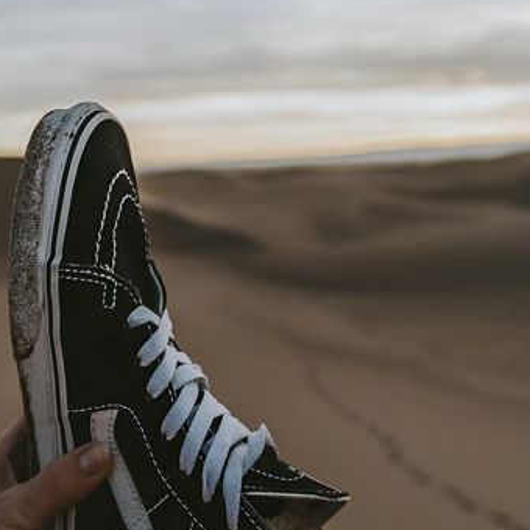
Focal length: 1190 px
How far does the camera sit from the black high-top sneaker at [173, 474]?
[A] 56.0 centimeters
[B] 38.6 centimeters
[A] 56.0 centimeters
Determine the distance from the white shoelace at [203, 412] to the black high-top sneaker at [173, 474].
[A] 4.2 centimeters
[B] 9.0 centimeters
[A] 4.2 centimeters
